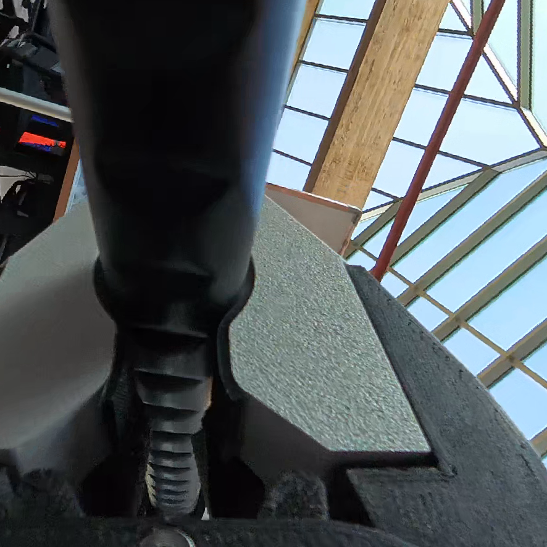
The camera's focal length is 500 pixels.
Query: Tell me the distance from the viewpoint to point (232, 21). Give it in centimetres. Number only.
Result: 4.7
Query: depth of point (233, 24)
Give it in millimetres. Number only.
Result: 47
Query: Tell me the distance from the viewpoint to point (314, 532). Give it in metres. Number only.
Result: 0.058
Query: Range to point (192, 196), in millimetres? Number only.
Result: 65
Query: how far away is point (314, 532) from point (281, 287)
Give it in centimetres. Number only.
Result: 4.3
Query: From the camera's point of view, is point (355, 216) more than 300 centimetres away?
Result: No.
